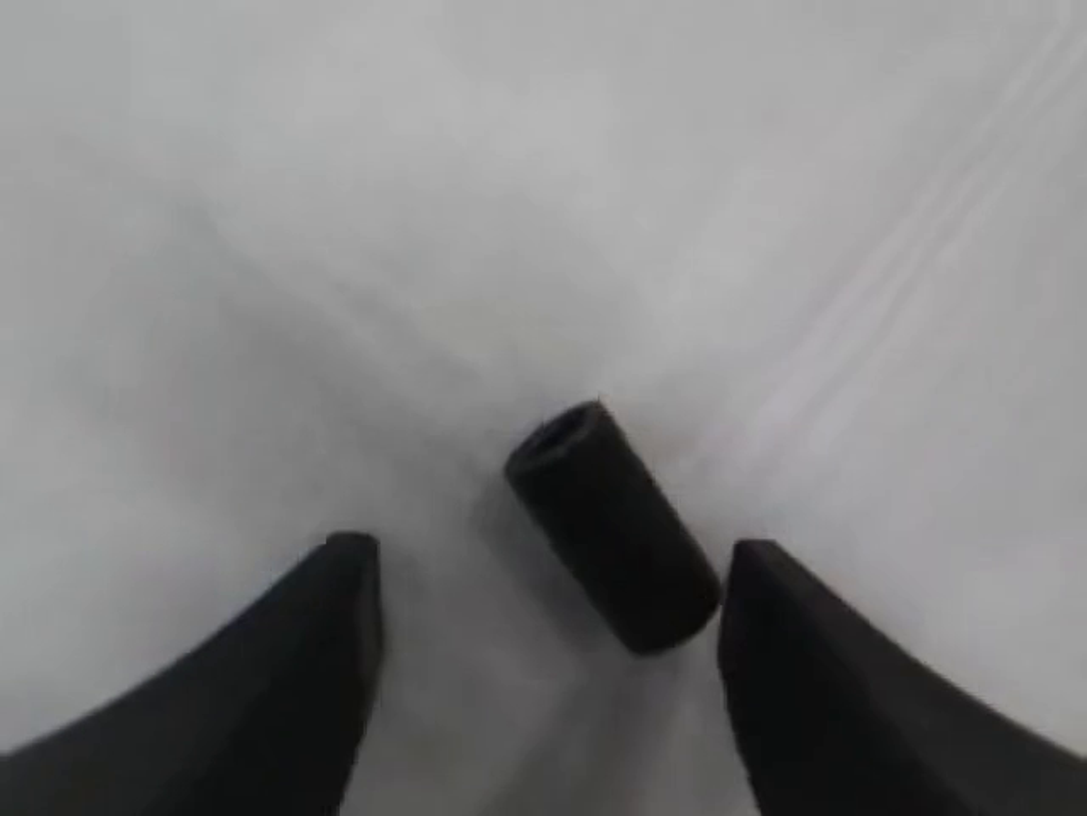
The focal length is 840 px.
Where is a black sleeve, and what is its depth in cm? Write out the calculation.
Position in the image: (610, 529)
Endpoints: (543, 426), (687, 638)
Size in pixels = sqrt((687 - 543)**2 + (638 - 426)**2) = 256 px
Actual size ~ 3.5 cm
Distance from the camera = focal length * actual size / size in pixels = 840 * 3.5 / 256 = 11.5 cm
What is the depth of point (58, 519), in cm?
10.6
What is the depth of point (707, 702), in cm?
13.1
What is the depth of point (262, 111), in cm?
11.1
